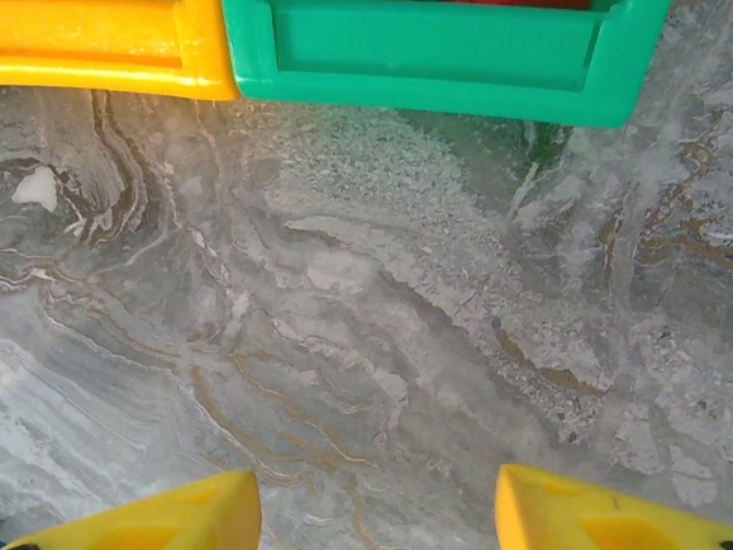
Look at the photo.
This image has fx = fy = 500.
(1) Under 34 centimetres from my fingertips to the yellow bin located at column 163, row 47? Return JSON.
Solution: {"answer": true}
